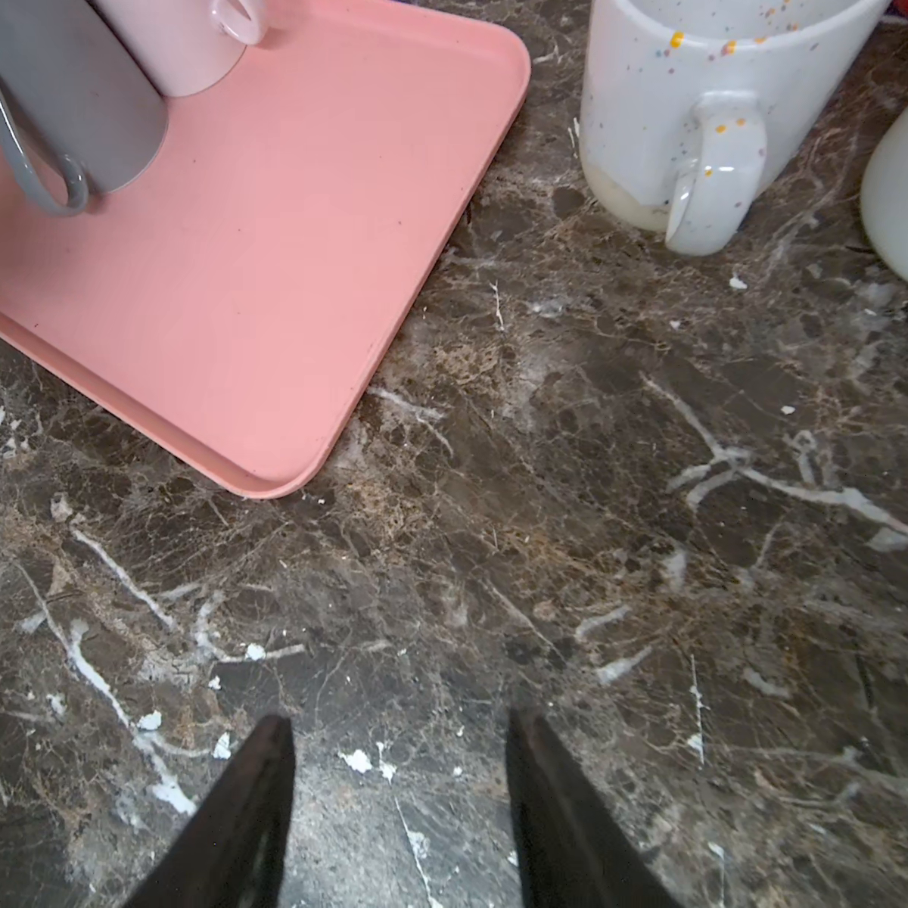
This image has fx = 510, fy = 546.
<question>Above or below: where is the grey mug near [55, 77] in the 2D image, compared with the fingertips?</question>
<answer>Above.</answer>
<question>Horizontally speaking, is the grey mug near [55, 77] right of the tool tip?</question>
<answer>No.</answer>
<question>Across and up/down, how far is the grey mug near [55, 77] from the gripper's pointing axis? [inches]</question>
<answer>7.3 to the left, 5.2 up</answer>
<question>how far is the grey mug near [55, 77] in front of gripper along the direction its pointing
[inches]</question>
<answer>10.8</answer>
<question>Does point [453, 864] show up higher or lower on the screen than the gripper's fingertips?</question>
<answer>Lower.</answer>
